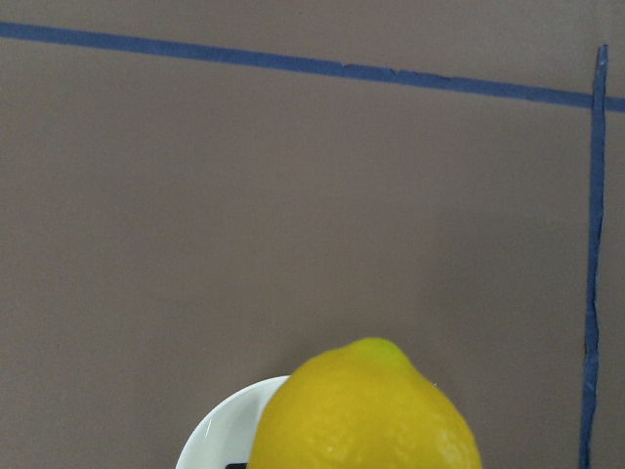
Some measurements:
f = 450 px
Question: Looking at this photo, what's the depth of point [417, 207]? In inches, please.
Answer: Approximately 11 in

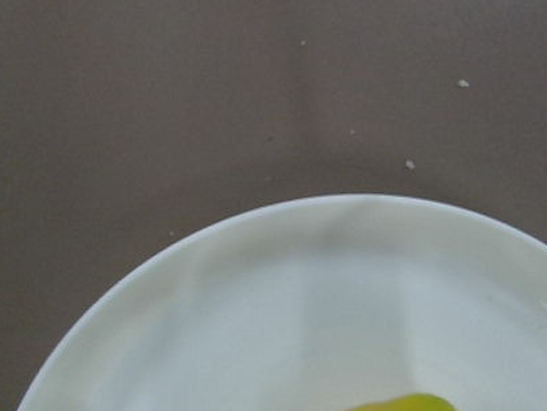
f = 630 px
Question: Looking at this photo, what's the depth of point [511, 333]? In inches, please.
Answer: Approximately 7 in

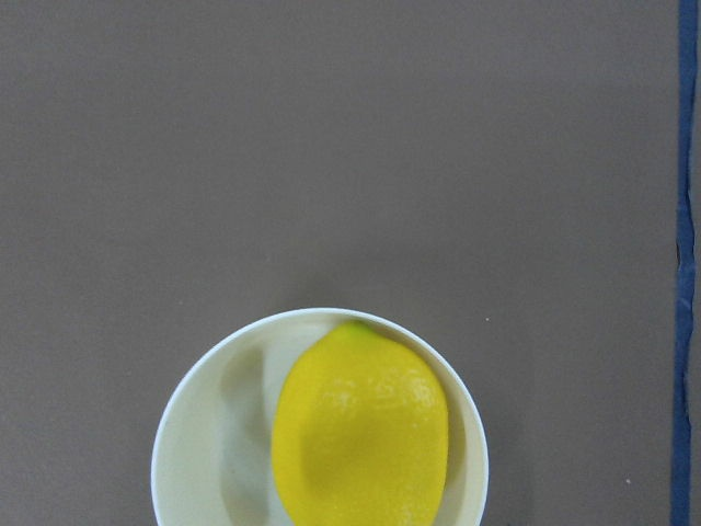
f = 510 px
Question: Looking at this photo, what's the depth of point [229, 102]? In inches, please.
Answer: Approximately 9 in

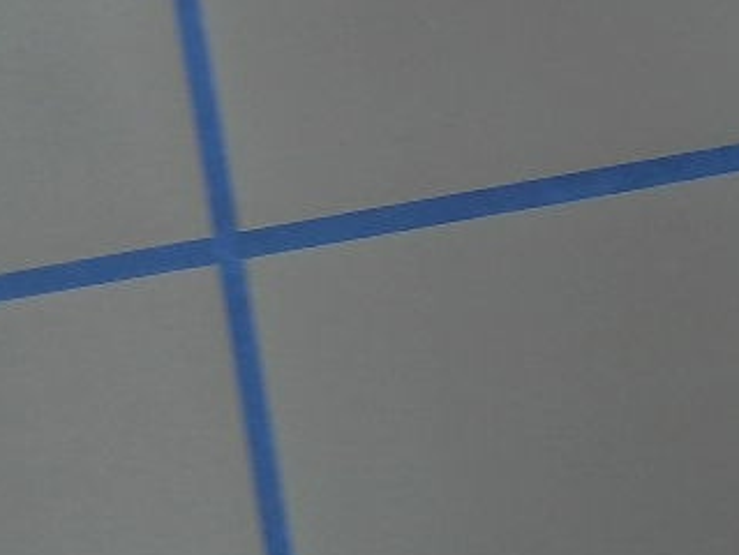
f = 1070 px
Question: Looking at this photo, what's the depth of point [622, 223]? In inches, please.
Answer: Approximately 15 in

